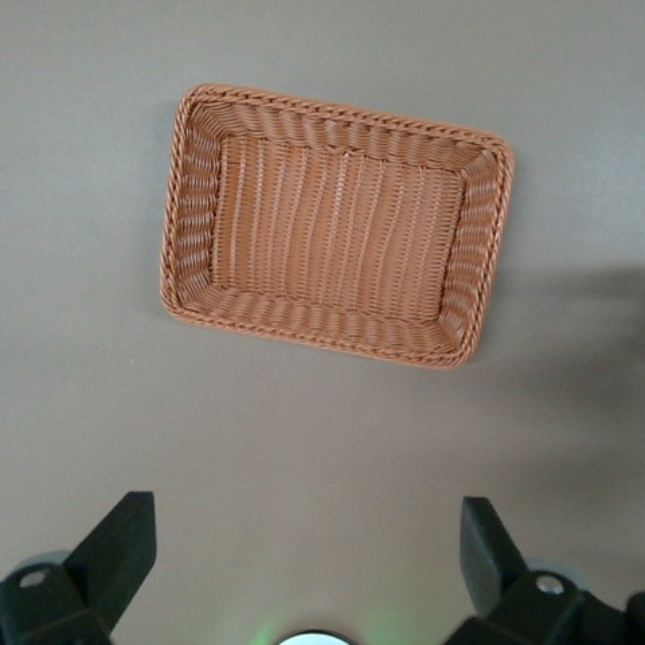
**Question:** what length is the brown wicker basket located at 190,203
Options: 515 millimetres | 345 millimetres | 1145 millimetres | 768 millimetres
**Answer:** 345 millimetres

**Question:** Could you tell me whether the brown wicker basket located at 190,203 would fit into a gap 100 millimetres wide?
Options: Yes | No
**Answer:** No

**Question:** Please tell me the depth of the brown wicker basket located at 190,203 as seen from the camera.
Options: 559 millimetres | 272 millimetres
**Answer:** 559 millimetres

